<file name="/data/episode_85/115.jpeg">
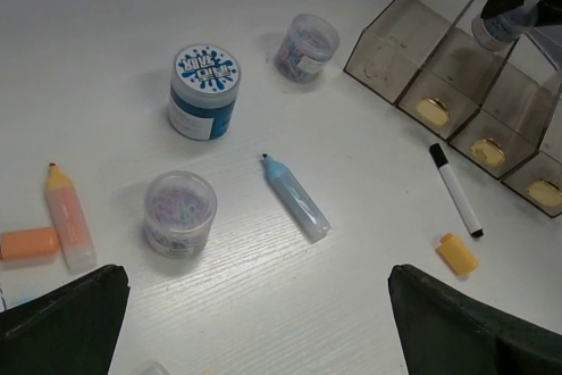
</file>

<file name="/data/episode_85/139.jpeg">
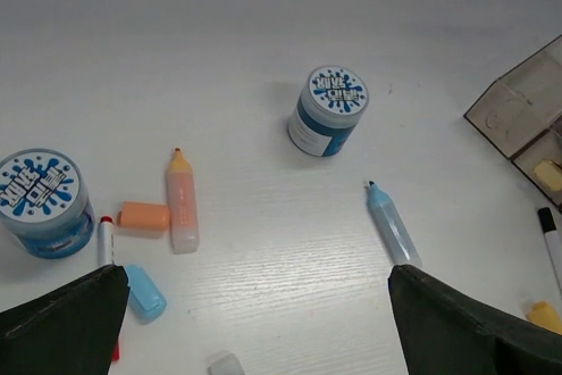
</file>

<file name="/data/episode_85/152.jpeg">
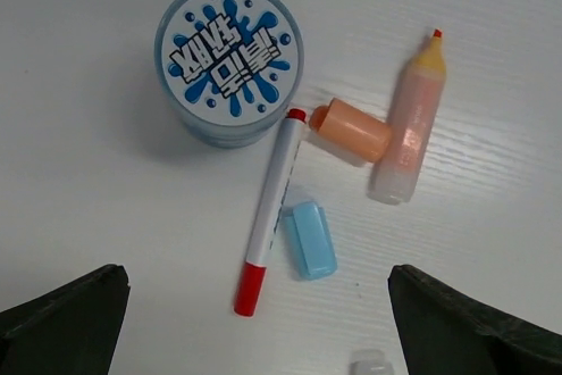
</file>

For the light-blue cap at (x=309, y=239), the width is 2.6 cm.
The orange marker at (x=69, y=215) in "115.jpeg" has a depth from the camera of 37.0 cm.
